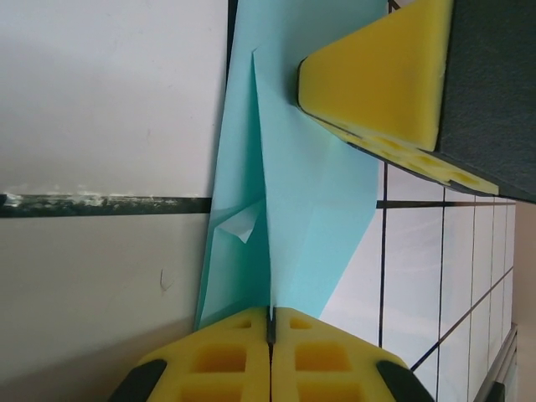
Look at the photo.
* **Image up/down needed from the tool axis for the plane seen at 311,197:** up
* **the plane seen at 311,197 camera range:** 5 inches
